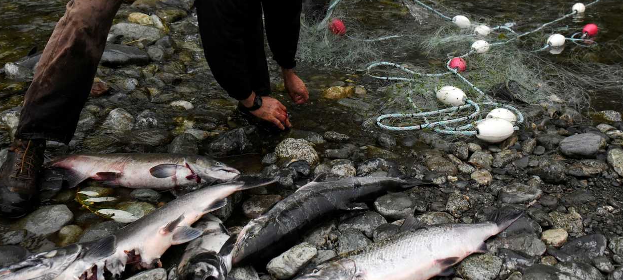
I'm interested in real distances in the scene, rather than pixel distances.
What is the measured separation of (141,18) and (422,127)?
182 inches

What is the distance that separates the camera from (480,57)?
232 inches

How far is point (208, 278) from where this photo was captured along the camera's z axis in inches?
111

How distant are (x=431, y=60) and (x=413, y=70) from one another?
22.3 inches

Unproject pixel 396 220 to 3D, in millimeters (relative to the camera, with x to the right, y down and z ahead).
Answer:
(625, 591, 3658)

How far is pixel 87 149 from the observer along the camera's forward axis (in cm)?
430

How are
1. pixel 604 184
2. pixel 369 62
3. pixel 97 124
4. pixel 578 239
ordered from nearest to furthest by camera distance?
pixel 578 239 → pixel 604 184 → pixel 97 124 → pixel 369 62

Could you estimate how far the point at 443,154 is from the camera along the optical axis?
14.5 feet

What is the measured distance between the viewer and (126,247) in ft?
9.95

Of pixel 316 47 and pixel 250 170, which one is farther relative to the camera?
pixel 316 47

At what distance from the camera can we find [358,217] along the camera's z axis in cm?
360

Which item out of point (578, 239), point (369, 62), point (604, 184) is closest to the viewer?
point (578, 239)

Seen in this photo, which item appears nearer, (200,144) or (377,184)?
(377,184)

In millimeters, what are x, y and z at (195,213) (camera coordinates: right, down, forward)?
(-782, 493, 3334)

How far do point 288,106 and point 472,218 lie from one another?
232cm

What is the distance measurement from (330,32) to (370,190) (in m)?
3.45

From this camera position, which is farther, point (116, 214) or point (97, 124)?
point (97, 124)

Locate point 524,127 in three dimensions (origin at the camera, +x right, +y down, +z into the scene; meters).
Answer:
(2.07, -0.12, 4.79)

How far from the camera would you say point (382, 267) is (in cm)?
295

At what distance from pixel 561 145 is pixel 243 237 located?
300 centimetres

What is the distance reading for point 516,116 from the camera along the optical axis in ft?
15.7

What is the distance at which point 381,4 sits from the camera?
7.97 m

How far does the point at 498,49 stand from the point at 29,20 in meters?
6.76
